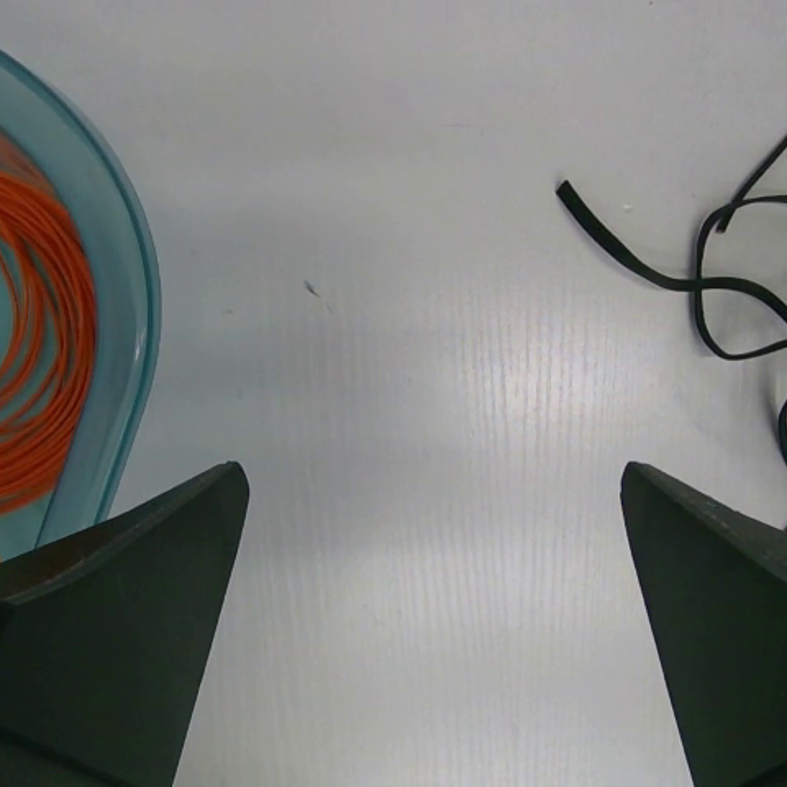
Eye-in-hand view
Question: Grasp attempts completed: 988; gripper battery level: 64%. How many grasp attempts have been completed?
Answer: 988 grasp attempts

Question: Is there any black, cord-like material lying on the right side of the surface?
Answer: Yes, black cord-like material lies on the right side.

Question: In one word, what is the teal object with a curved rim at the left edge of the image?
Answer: Container

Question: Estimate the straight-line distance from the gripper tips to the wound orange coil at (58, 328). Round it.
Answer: ~17 cm

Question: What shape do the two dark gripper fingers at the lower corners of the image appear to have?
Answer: Tapered, roughly triangular

